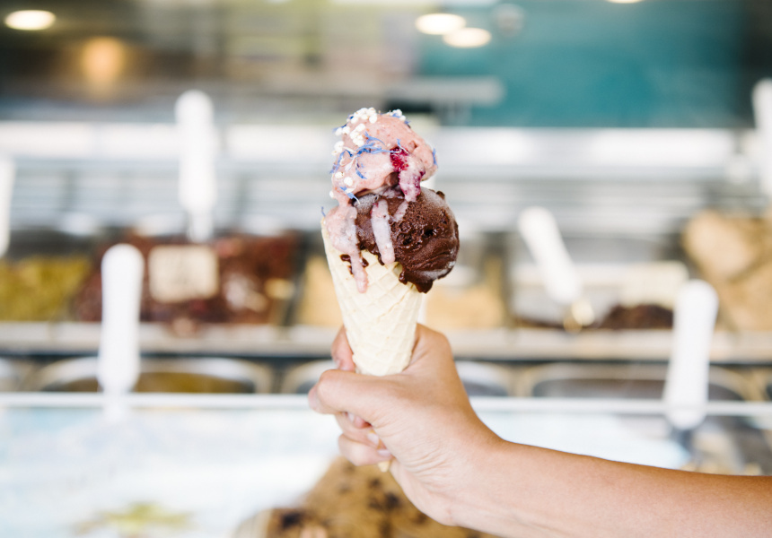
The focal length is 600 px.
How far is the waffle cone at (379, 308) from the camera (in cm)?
119.0
